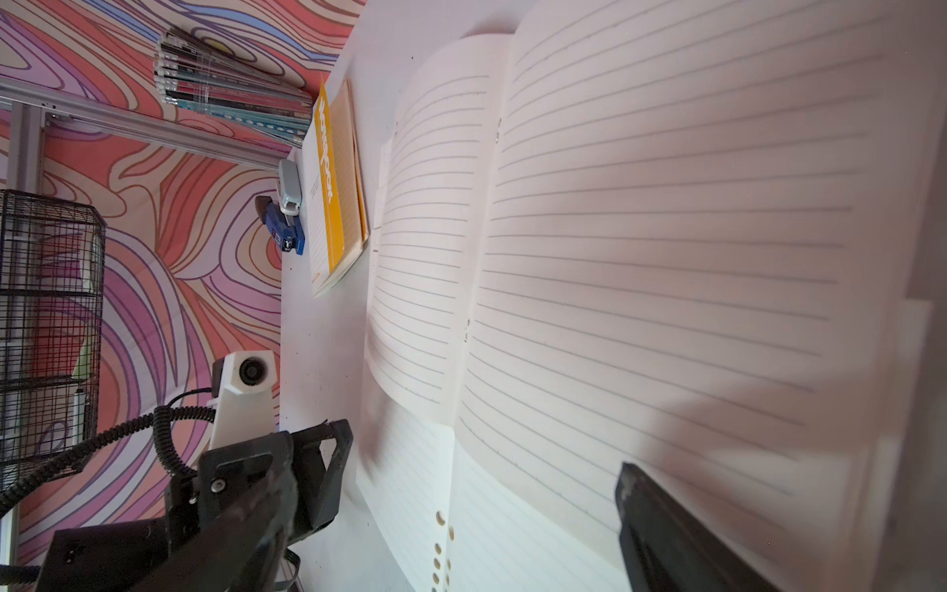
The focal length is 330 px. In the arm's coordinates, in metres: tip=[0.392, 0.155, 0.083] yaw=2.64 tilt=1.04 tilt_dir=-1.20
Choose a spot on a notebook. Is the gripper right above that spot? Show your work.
Notebook: at (656, 175)
Spot straight below the gripper: (587, 443)
Gap right in the image ≈ 0.035 m
Gap up in the image ≈ 0.091 m
Image right, in the arm's axes = (cos(yaw), sin(yaw)) = (cos(2.64), sin(2.64)) = (-0.877, 0.481)
Image up, in the arm's axes = (-sin(yaw), cos(yaw)) = (-0.481, -0.877)
Move = gap right · image right + gap up · image up = 0.035 · (-0.877, 0.481) + 0.091 · (-0.481, -0.877) = (-0.074, -0.063) m
Goal = tip + move = (0.392, 0.155) + (-0.074, -0.063) = (0.318, 0.092) m
Length of the move = √((-0.074)² + (-0.063)²) = 0.097 m
Lined up (within 0.02 m)? 0.097 ≥ 0.02, so no
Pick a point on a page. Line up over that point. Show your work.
Page: at (449, 109)
Spot straight below the gripper: (587, 443)
Gap right in the image ≈ -0.083 m
Gap up in the image ≈ 0.177 m
Image right, in the arm's axes = (cos(yaw), sin(yaw)) = (cos(2.64), sin(2.64)) = (-0.877, 0.481)
Image up, in the arm's axes = (-sin(yaw), cos(yaw)) = (-0.481, -0.877)
Move = gap right · image right + gap up · image up = -0.083 · (-0.877, 0.481) + 0.177 · (-0.481, -0.877) = (-0.012, -0.195) m
Goal = tip + move = (0.392, 0.155) + (-0.012, -0.195) = (0.380, -0.040) m
Length of the move = √((-0.012)² + (-0.195)²) = 0.195 m
Lined up before moving (within 0.02 m)? 0.195 ≥ 0.02, so no
